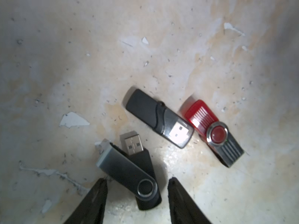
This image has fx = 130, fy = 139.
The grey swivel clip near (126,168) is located 0.02 meters from the end effector's fingertips.
